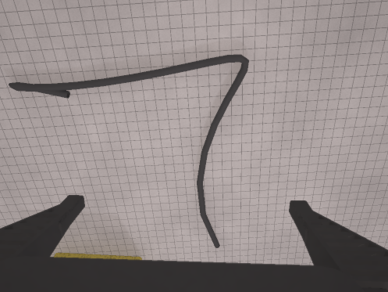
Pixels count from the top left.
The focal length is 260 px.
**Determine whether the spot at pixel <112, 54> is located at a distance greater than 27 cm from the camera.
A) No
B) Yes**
A) No

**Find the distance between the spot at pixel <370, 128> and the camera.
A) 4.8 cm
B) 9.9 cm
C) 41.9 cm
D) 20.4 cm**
D) 20.4 cm

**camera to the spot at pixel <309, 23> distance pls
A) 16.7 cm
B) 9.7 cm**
A) 16.7 cm

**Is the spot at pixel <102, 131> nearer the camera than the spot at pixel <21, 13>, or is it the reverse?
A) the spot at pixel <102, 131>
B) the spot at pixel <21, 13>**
B) the spot at pixel <21, 13>

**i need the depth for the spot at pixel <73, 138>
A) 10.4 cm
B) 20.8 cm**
B) 20.8 cm

